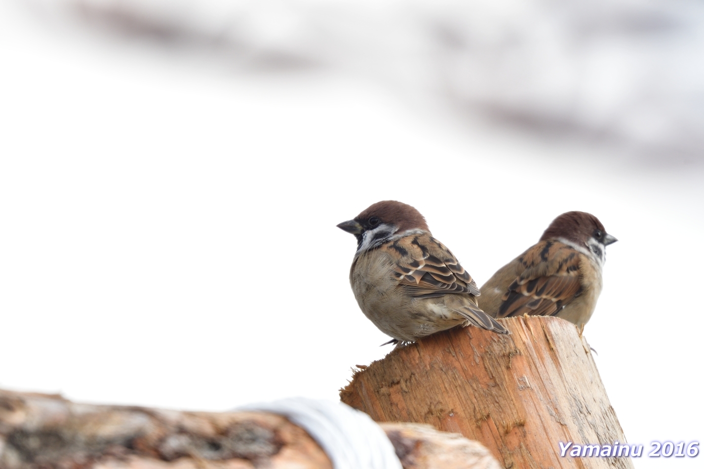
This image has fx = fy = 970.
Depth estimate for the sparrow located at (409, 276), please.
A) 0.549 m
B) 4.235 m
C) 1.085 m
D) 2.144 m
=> A) 0.549 m
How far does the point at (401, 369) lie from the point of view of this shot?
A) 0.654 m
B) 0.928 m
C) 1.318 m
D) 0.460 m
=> D) 0.460 m
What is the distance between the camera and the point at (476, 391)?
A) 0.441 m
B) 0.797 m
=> A) 0.441 m
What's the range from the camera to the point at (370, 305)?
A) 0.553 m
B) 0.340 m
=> A) 0.553 m
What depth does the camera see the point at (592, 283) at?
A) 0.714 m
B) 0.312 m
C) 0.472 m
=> A) 0.714 m
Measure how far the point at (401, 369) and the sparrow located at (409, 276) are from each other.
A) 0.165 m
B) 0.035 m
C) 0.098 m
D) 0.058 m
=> C) 0.098 m
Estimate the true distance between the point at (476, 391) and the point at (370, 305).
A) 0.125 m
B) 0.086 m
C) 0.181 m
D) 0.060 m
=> A) 0.125 m
